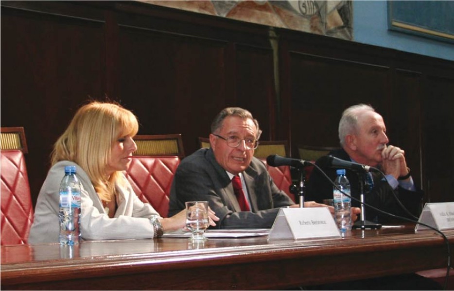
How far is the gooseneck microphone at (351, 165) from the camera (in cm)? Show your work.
Opposite edges: (319, 159), (377, 171)
Physical size parallel to the image plane: about 22.8 cm
Apparent size = sqrt((377 - 319)^2 + (171 - 159)^2) = 59 px
Focal length: about 660 px
Distance from the camera = focal length * physical size / apparent size = 660 * 22.8 / 59 = 255.1 cm
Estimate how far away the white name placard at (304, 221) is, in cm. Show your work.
Opposite edges: (267, 236), (340, 234)
Physical size parallel to the image plane: about 21.0 cm
Apparent size = sqrt((340 - 267)^2 + (236 - 234)^2) = 73 px
Distance from the camera = focal length * physical size / apparent size = 660 * 21.0 / 73 = 189.9 cm
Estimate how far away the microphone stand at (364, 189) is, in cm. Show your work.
Opposite edges: (369, 166), (367, 228)
Physical size parallel to the image plane: about 24.7 cm
Apparent size = sqrt((369 - 367)^2 + (228 - 166)^2) = 62 px
Distance from the camera = focal length * physical size / apparent size = 660 * 24.7 / 62 = 262.9 cm
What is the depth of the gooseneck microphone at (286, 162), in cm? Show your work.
Opposite edges: (266, 161), (312, 163)
Physical size parallel to the image plane: about 17.0 cm
Apparent size = sqrt((312 - 266)^2 + (163 - 161)^2) = 46 px
Distance from the camera = focal length * physical size / apparent size = 660 * 17.0 / 46 = 243.9 cm
